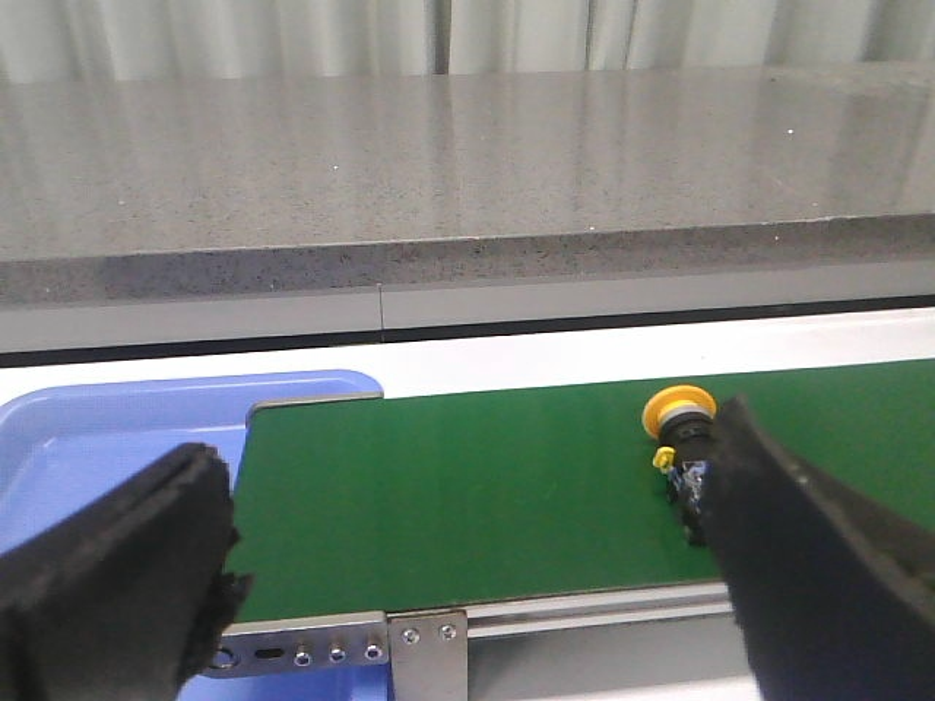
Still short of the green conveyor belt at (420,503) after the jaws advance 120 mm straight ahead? Yes
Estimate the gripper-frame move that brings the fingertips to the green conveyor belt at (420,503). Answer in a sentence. Go 2.1 cm to the left, 13.9 cm down and 20.7 cm forward.
